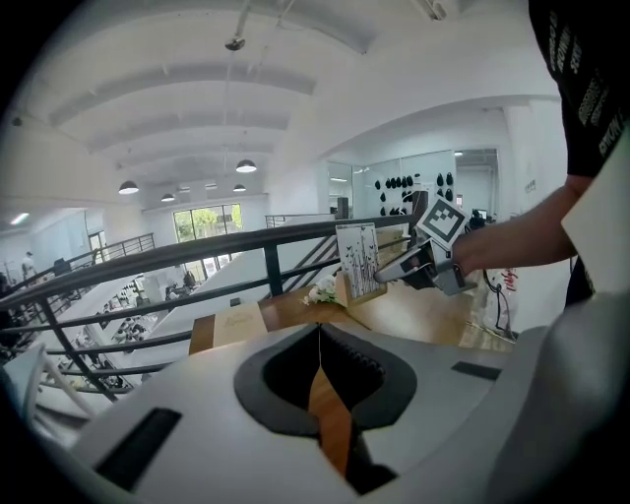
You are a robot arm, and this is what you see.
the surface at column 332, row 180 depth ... 12.7 feet.
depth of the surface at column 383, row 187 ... 12.0 feet.
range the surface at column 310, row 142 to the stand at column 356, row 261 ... 11.5 feet.
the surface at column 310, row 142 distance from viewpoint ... 9.2 feet.
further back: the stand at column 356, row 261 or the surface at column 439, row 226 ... The stand at column 356, row 261.
